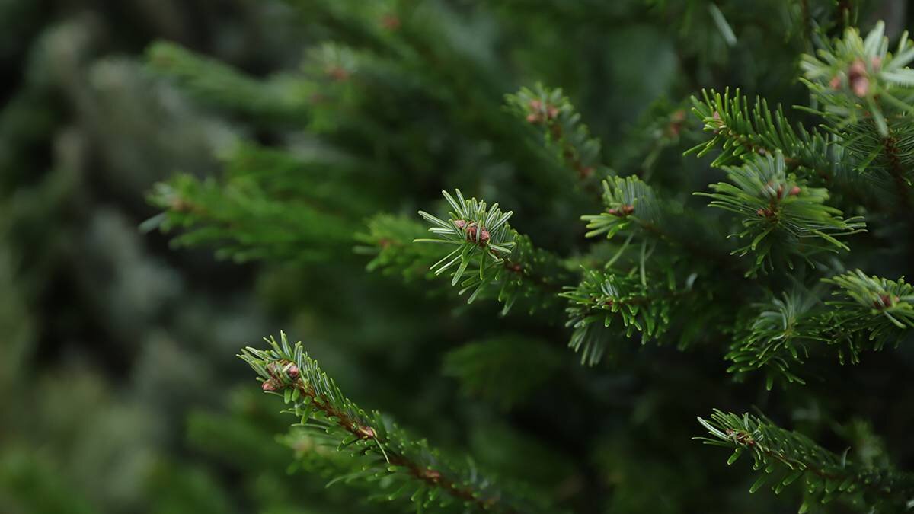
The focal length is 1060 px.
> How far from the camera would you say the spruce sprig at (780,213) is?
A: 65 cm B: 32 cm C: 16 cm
B: 32 cm
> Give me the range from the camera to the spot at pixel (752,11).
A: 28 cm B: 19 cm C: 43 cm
C: 43 cm
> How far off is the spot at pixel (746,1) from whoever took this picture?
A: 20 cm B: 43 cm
B: 43 cm
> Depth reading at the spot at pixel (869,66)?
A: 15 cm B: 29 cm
B: 29 cm
